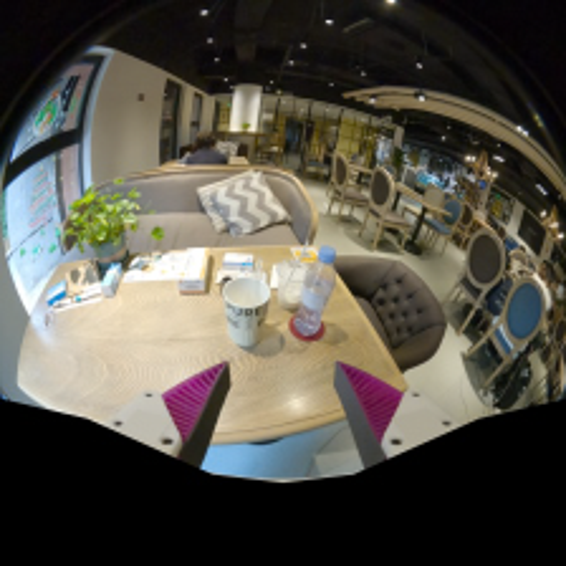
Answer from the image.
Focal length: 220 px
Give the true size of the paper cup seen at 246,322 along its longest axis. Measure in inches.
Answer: approx. 5.4 inches
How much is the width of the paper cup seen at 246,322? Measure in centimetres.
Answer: approx. 7.6 centimetres
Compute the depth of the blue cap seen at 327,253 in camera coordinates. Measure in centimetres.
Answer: approx. 39.5 centimetres
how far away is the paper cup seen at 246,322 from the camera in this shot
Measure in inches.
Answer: approx. 16.0 inches
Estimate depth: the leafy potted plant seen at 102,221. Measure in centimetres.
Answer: approx. 45.9 centimetres
